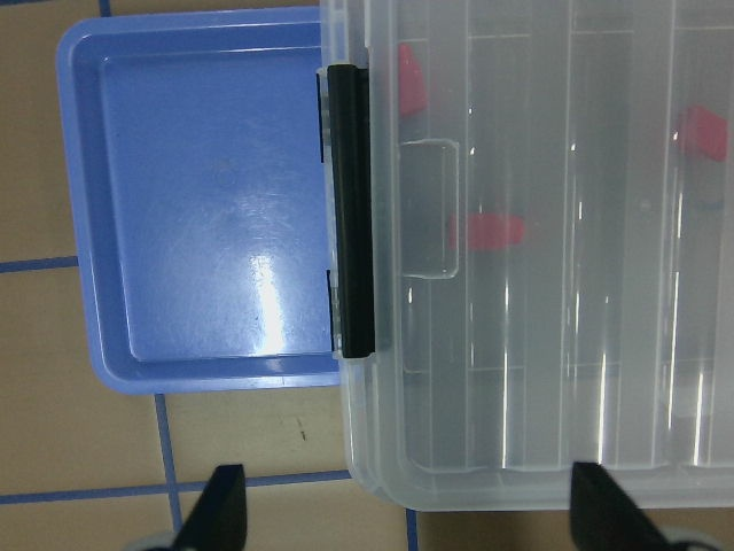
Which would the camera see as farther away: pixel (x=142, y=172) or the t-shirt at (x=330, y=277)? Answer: Not in frame.
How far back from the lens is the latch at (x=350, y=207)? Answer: Around 0.324 metres.
